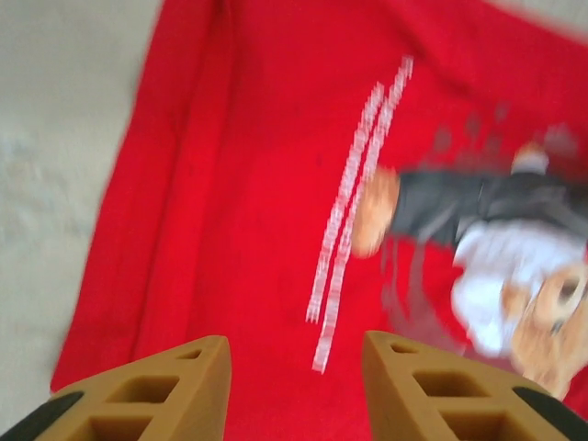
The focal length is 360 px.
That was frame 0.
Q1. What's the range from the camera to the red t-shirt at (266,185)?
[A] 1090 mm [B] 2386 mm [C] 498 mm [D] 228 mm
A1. [D] 228 mm

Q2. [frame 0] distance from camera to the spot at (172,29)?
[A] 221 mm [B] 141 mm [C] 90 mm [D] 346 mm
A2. [A] 221 mm

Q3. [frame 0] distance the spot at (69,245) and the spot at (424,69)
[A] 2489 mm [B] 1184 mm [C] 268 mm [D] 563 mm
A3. [C] 268 mm

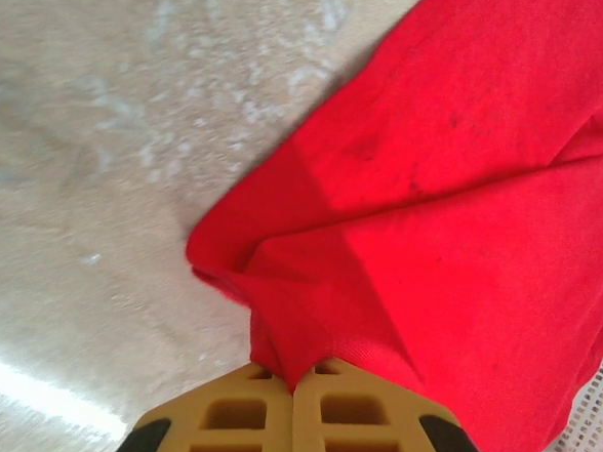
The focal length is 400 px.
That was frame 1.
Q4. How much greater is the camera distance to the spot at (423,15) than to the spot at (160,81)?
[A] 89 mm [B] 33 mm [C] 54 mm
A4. [C] 54 mm

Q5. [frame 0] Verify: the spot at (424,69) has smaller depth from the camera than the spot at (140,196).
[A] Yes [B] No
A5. [B] No

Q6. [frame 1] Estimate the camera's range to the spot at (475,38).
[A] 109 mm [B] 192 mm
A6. [B] 192 mm

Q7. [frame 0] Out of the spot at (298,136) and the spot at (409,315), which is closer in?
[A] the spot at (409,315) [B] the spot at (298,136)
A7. [B] the spot at (298,136)

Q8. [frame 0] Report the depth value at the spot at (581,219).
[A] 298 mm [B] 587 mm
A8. [A] 298 mm

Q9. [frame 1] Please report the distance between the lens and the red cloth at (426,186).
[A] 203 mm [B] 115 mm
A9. [A] 203 mm

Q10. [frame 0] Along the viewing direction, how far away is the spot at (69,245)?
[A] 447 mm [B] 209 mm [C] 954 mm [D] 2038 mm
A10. [B] 209 mm

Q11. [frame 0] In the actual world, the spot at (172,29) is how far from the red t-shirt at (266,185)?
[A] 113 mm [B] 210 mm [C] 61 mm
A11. [A] 113 mm

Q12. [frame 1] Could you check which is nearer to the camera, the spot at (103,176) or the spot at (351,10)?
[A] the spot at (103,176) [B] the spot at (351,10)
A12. [A] the spot at (103,176)

